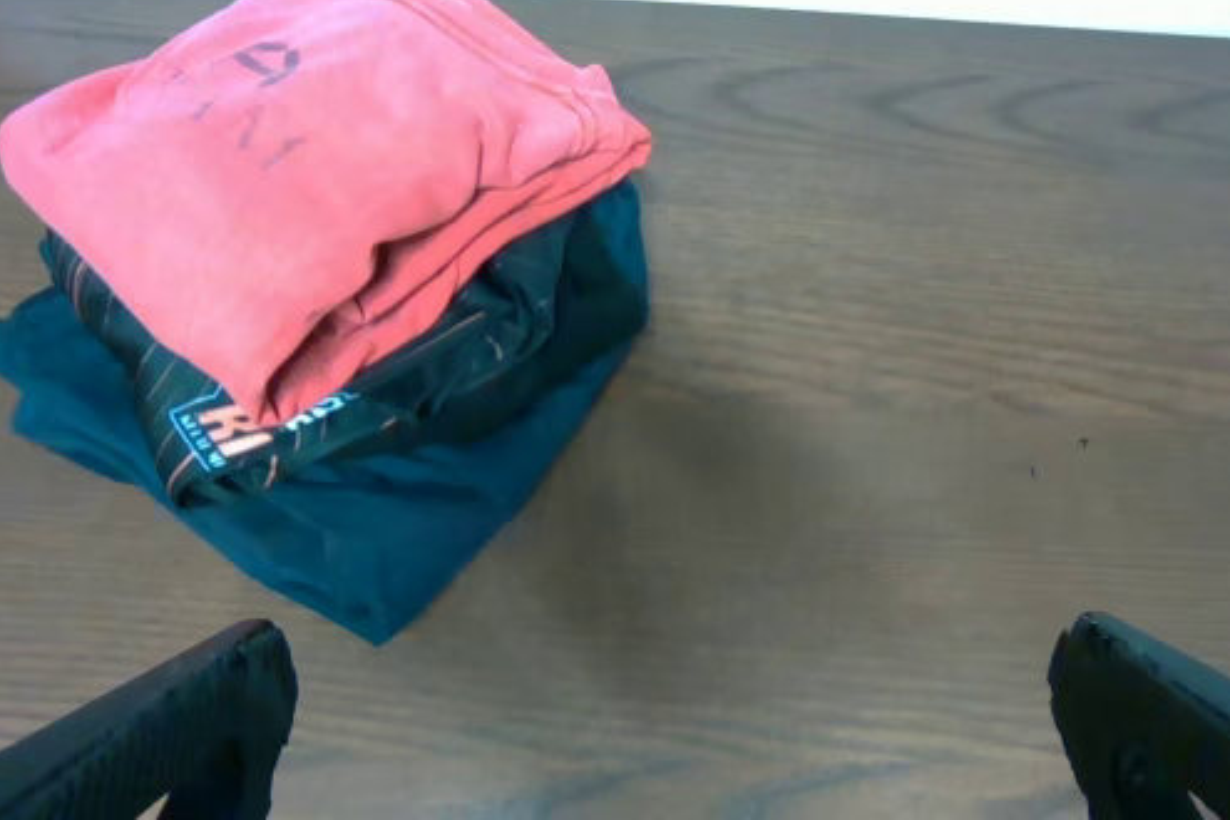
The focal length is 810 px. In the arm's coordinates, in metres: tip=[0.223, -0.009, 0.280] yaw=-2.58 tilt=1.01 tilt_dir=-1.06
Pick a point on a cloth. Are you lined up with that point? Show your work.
Cloth: pixel (359, 115)
Going straight down, the gripper lands at: (619, 808)
Error right in the image ≈ -0.118 m
Error up in the image ≈ 0.237 m
Image right, in the arm's axes = (cos(yaw), sin(yaw)) = (cos(-2.58), sin(-2.58)) = (-0.846, -0.533)
Image up, in the arm's axes = (-sin(yaw), cos(yaw)) = (0.533, -0.846)
Move = error right × image right + error up × image up = -0.118 × (-0.846, -0.533) + 0.237 × (0.533, -0.846) = (0.226, -0.138) m
Goal = tip + move = (0.223, -0.009) + (0.226, -0.138) = (0.449, -0.147) m
Distance to move = √(0.226² + (-0.138)²) = 0.265 m
Lined up (within 0.02 m)? 0.265 ≥ 0.02, so no
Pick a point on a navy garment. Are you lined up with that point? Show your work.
Navy garment: pixel (359, 535)
Going straight down, the gripper lands at: (619, 808)
Error right in the image ≈ -0.113 m
Error up in the image ≈ 0.096 m
Image right, in the arm's axes = (cos(yaw), sin(yaw)) = (cos(-2.58), sin(-2.58)) = (-0.846, -0.533)
Image up, in the arm's axes = (-sin(yaw), cos(yaw)) = (0.533, -0.846)
Move = error right × image right + error up × image up = -0.113 × (-0.846, -0.533) + 0.096 × (0.533, -0.846) = (0.147, -0.021) m
Goal = tip + move = (0.223, -0.009) + (0.147, -0.021) = (0.370, -0.030) m
Distance to move = √(0.147² + (-0.021)²) = 0.148 m
Lined up (within 0.02 m)? 0.148 ≥ 0.02, so no
